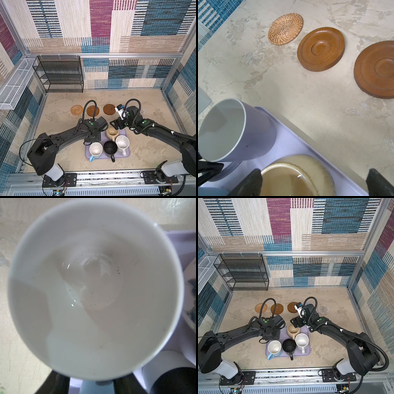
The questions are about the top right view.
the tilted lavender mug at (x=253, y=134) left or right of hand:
left
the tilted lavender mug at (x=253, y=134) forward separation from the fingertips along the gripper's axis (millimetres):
91
